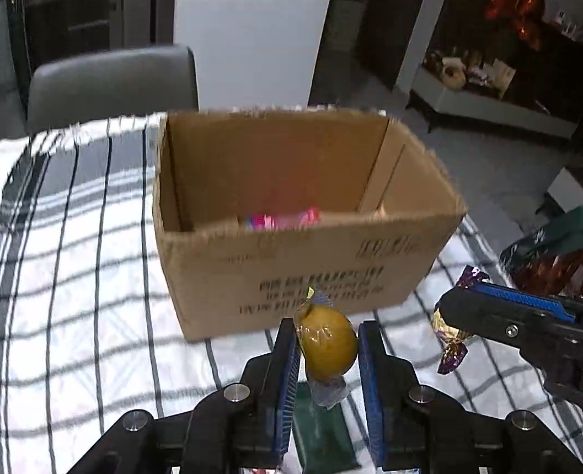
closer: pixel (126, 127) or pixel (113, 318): Pixel (113, 318)
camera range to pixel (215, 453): 6.0 centimetres
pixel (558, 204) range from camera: 157.4 centimetres
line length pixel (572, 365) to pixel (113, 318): 35.5 centimetres
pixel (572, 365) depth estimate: 6.3 centimetres
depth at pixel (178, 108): 59.8 centimetres
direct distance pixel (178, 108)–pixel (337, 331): 60.8 centimetres
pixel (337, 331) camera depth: 11.2 centimetres
